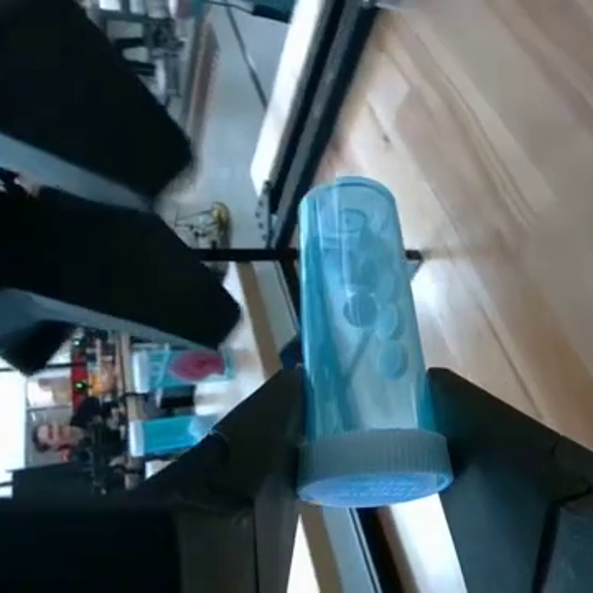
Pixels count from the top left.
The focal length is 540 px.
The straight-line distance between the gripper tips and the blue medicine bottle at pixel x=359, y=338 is 1.8 cm.
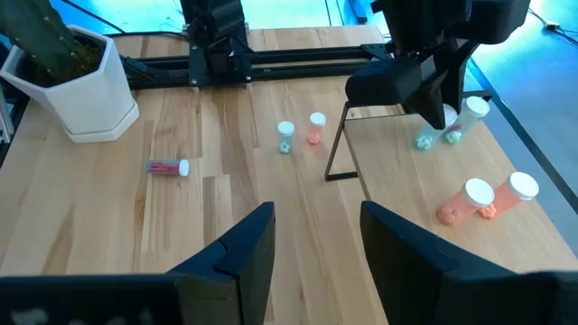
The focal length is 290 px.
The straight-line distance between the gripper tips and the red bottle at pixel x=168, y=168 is 42.1 cm.
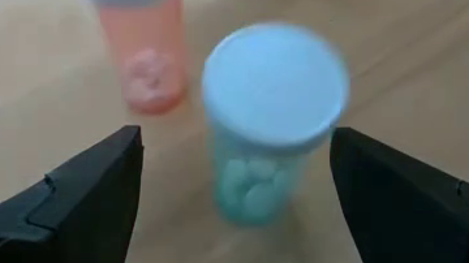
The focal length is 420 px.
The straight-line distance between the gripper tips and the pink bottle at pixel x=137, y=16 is 4.3 cm.
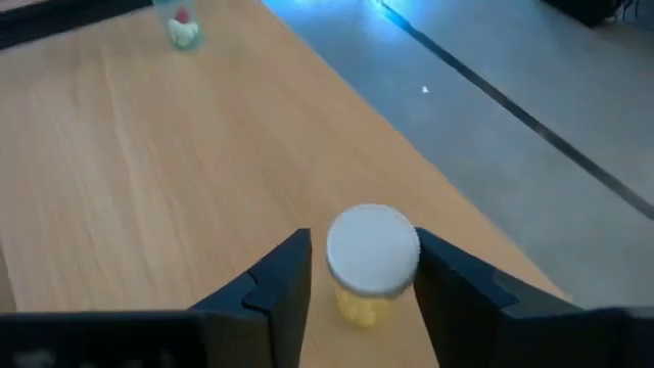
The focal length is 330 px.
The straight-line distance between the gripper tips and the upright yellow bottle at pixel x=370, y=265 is 2.2 cm.
